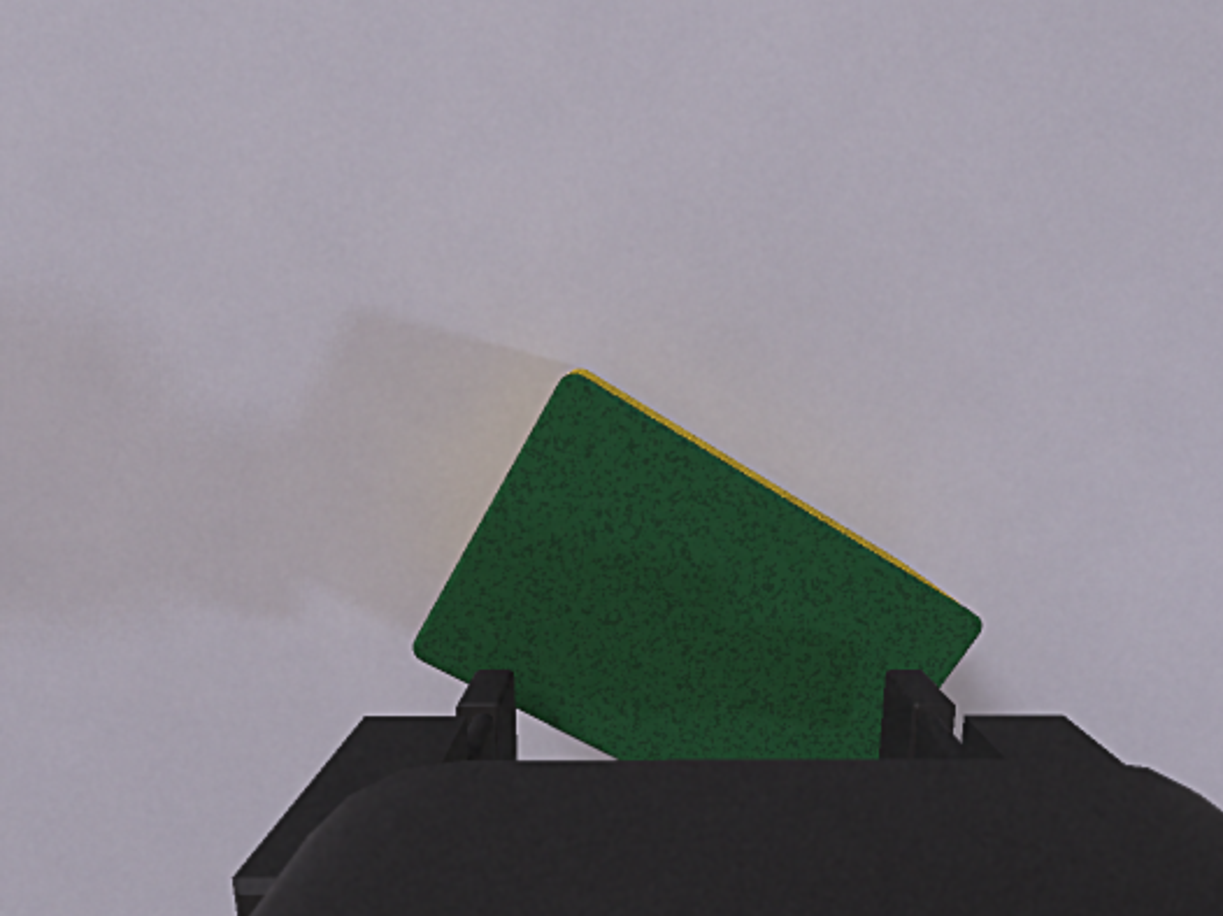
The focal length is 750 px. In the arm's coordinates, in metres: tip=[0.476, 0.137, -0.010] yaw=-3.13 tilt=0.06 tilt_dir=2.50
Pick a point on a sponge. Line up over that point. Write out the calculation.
Sponge: pixel (680, 598)
Going straight down, the gripper lands at: (695, 699)
Gap right in the image ≈ -0.003 m
Gap up in the image ≈ 0.020 m
Image right, in the arm's axes = (cos(yaw), sin(yaw)) = (cos(-3.13), sin(-3.13)) = (-1.000, -0.012)
Image up, in the arm's axes = (-sin(yaw), cos(yaw)) = (0.012, -1.000)
Move = gap right × image right + gap up × image up = -0.003 × (-1.000, -0.012) + 0.020 × (0.012, -1.000) = (0.003, -0.020) m
Goal = tip + move = (0.476, 0.137) + (0.003, -0.020) = (0.479, 0.117) m
Distance to move = √(0.003² + (-0.020)²) = 0.02022 m
Lined up before the move (within 0.02 m)? 0.02022 ≥ 0.02, so no
